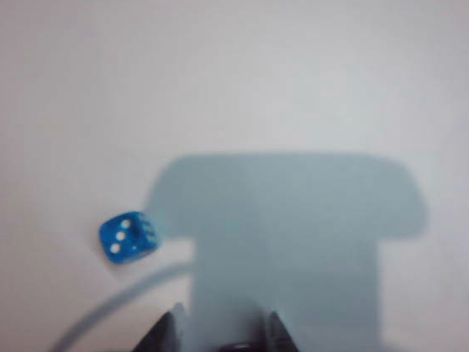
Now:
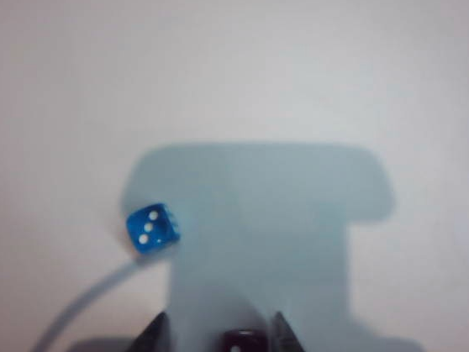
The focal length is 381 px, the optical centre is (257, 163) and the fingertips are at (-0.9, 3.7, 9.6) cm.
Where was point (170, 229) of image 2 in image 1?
[143, 238]
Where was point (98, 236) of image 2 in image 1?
[74, 244]
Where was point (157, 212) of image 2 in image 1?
[130, 220]
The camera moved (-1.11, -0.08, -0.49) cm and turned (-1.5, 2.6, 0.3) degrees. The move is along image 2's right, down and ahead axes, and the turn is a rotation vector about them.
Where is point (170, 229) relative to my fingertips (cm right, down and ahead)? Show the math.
Match in image 1: (143, 238)
Lens distortion: small
Without the rotation = (143, 238) rotated by (1.5, -2.6, -0.3) degrees = (125, 229)
Disparity in x = 125 - 170 = -45 px
Pixels from centre = 125 - 257 = -132 px
Depth = (focal length × move right - pixels from centre × move ahead) / disparity = (381 × (-1.11) - (-132) × (-0.49)) / (-45) = (-422.91 - 64.68) / (-45) = -487.59 / (-45) = 10.8 cm
Right of the camera = (x - centre x) × depth / focal length = (170 - 257) × 10.8 / 381 = -2.5 cm
Down from the camera = (y - centre y) × depth / focal length = (229 - 163) × 10.8 / 381 = 1.9 cm
Offset = (right, down, depth) - fingertips = (-2.5, 1.9, 10.8) - (-0.9, 3.7, 9.6) = (-1.6, -1.8, 1.2) cm
Between the fingers? no
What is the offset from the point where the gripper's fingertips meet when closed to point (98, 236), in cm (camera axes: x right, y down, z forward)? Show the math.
Match in image 1: (74, 244)
Lens distortion: small
Without the rotation = (74, 244) rotated by (1.5, -2.6, -0.3) degrees = (54, 236)
Disparity in x = 54 - 98 = -44 px
Pixels from centre = 54 - 257 = -203 px
Depth = (focal length × move right - pixels from centre × move ahead) / disparity = (381 × (-1.11) - (-203) × (-0.49)) / (-44) = (-422.91 - 99.47) / (-44) = -522.38 / (-44) = 11.9 cm
Right of the camera = (x - centre x) × depth / focal length = (98 - 257) × 11.9 / 381 = -5.0 cm
Down from the camera = (y - centre y) × depth / focal length = (236 - 163) × 11.9 / 381 = 2.3 cm
Offset = (right, down, depth) - fingertips = (-5.0, 2.3, 11.9) - (-0.9, 3.7, 9.6) = (-4.1, -1.4, 2.3) cm
Between the fingers? no
